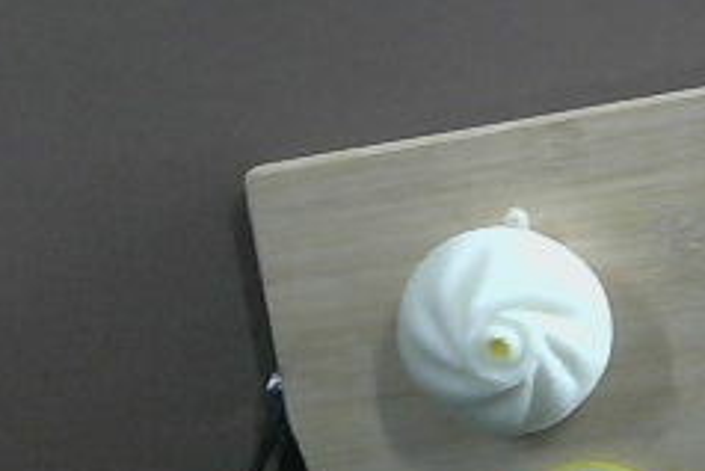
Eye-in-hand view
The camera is 16 inches above the table.
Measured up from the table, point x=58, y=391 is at 0 inches.
